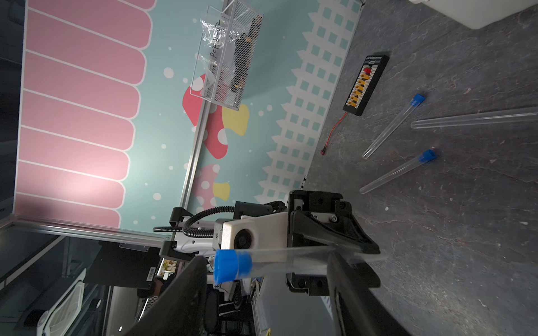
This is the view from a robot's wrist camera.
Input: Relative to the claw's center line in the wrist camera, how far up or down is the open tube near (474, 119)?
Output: 1.7cm up.
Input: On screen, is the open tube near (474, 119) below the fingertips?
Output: No.
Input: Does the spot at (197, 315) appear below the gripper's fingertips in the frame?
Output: Yes.
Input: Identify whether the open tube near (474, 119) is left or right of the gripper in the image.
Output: Right.
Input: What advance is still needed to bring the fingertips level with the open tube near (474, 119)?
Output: Roughly 21.5cm.
